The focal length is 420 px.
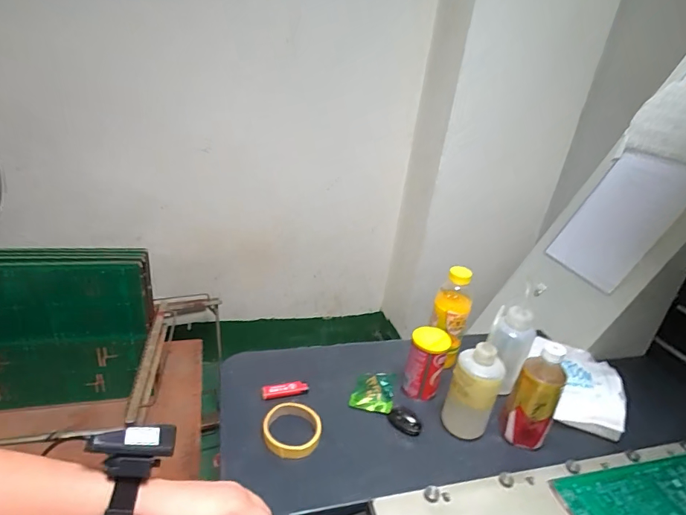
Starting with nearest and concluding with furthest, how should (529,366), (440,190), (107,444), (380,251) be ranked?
1. (107,444)
2. (529,366)
3. (440,190)
4. (380,251)

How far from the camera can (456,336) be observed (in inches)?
31.90

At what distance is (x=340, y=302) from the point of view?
2.065 m

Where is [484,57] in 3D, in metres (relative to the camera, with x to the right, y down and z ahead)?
(0.455, -0.641, 1.340)

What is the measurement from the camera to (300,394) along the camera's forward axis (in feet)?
2.427

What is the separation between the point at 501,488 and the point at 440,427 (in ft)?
0.450

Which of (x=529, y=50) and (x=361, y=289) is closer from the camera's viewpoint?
(x=529, y=50)

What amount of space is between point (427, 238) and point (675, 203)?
3.371 feet

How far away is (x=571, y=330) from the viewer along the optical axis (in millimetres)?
947

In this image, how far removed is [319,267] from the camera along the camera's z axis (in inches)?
78.36

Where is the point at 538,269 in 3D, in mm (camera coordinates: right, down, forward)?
(515, 32, 1101)

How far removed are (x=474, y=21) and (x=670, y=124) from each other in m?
0.611

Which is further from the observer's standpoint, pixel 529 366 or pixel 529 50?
pixel 529 50

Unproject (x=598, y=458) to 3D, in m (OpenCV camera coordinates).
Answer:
(0.410, 0.322, 0.671)

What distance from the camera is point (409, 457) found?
66.7 cm

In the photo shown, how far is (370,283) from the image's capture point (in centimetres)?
203.3

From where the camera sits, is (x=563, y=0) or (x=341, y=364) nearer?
(x=341, y=364)

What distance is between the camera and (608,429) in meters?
0.701

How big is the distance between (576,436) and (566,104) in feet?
4.176

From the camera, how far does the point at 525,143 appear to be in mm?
1614

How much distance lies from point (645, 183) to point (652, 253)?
0.558 ft

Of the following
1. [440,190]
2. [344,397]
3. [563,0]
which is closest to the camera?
[344,397]

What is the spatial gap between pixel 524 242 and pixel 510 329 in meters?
1.124
